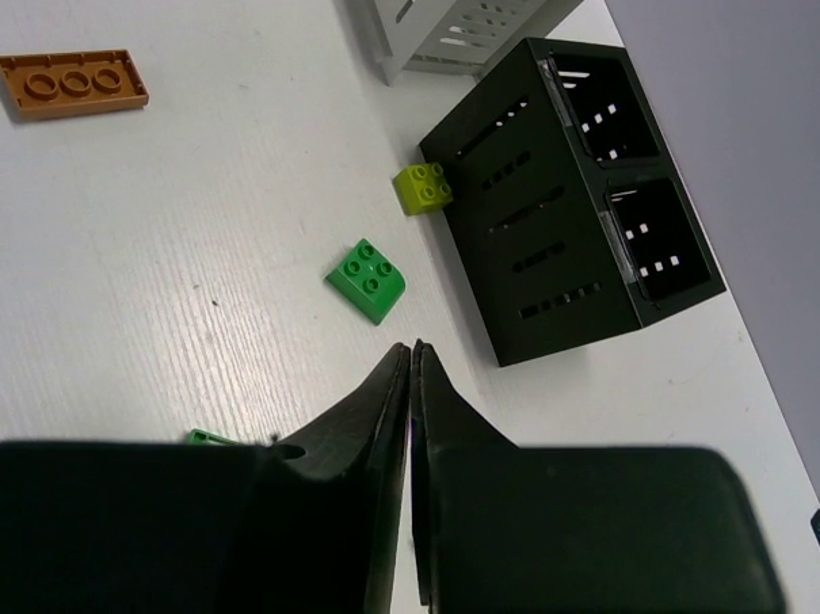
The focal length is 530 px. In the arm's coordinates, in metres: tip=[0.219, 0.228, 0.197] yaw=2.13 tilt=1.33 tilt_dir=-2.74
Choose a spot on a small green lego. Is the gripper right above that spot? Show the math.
Small green lego: pixel (366, 279)
Where the gripper would land: (244, 432)
Offset right in the image ≈ 0.058 m
Offset up in the image ≈ 0.098 m
Image right, in the arm's axes = (cos(yaw), sin(yaw)) = (cos(2.13), sin(2.13)) = (-0.531, 0.848)
Image up, in the arm's axes = (-sin(yaw), cos(yaw)) = (-0.848, -0.531)
Move = offset right · image right + offset up · image up = 0.058 · (-0.531, 0.848) + 0.098 · (-0.848, -0.531) = (-0.114, -0.003) m
Target = tip + move = (0.219, 0.228) + (-0.114, -0.003) = (0.105, 0.225) m
Length of the move = √((-0.114)² + (-0.003)²) = 0.114 m
Lined up (within 0.02 m)? 0.114 ≥ 0.02, so no
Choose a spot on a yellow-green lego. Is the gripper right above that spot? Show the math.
Yellow-green lego: pixel (423, 187)
Where the gripper would land: (244, 432)
Offset right in the image ≈ 0.095 m
Offset up in the image ≈ 0.178 m
Image right, in the arm's axes = (cos(yaw), sin(yaw)) = (cos(2.13), sin(2.13)) = (-0.531, 0.848)
Image up, in the arm's axes = (-sin(yaw), cos(yaw)) = (-0.848, -0.531)
Move = offset right · image right + offset up · image up = 0.095 · (-0.531, 0.848) + 0.178 · (-0.848, -0.531) = (-0.201, -0.014) m
Target = tip + move = (0.219, 0.228) + (-0.201, -0.014) = (0.018, 0.214) m
Length of the move = √((-0.201)² + (-0.014)²) = 0.201 m
Lined up (within 0.02 m)? 0.201 ≥ 0.02, so no
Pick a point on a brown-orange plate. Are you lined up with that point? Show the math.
Brown-orange plate: pixel (68, 82)
Where the gripper would land: (244, 432)
Offset right in the image ≈ -0.124 m
Offset up in the image ≈ 0.178 m
Image right, in the arm's axes = (cos(yaw), sin(yaw)) = (cos(2.13), sin(2.13)) = (-0.531, 0.848)
Image up, in the arm's axes = (-sin(yaw), cos(yaw)) = (-0.848, -0.531)
Move = offset right · image right + offset up · image up = -0.124 · (-0.531, 0.848) + 0.178 · (-0.848, -0.531) = (-0.085, -0.200) m
Target = tip + move = (0.219, 0.228) + (-0.085, -0.200) = (0.134, 0.028) m
Length of the move = √((-0.085)² + (-0.200)²) = 0.217 m
Lined up (within 0.02 m)? 0.217 ≥ 0.02, so no
